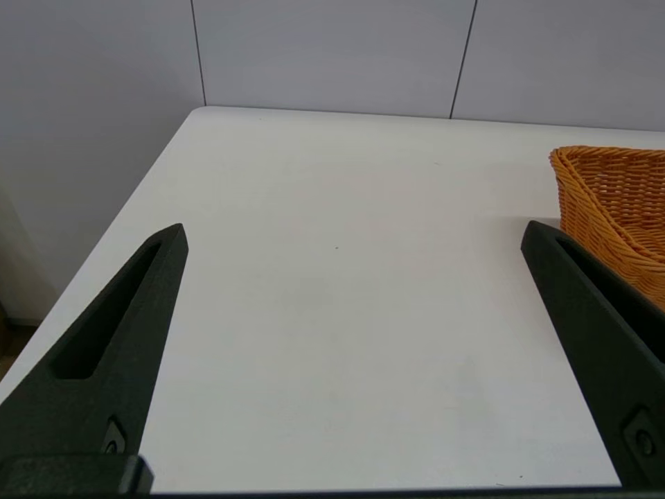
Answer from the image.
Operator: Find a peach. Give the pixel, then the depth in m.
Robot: Peach not found
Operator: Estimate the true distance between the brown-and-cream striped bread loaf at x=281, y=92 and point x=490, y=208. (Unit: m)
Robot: Not in view
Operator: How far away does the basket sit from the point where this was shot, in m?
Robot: 0.479 m
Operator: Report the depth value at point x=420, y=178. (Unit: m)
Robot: 0.552 m
